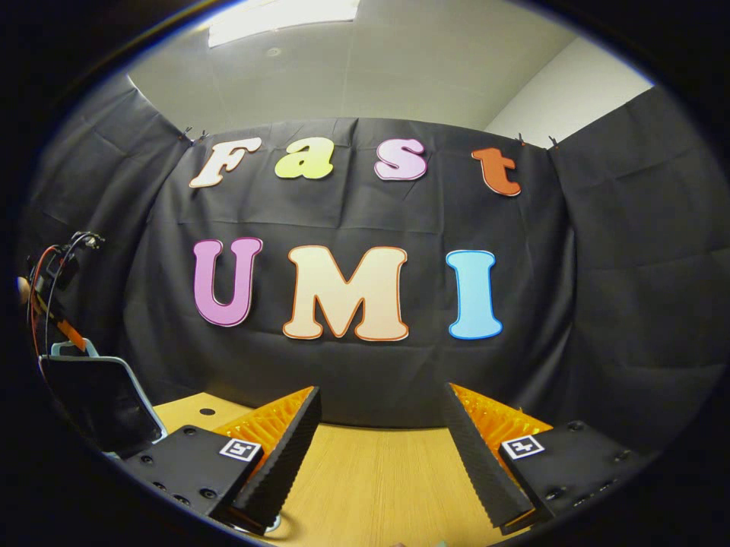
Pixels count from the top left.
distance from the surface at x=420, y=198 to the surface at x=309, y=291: 0.50 m.
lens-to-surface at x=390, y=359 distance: 0.66 m.
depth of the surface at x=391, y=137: 0.85 m.
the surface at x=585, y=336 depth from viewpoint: 0.61 m.
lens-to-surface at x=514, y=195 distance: 0.79 m.
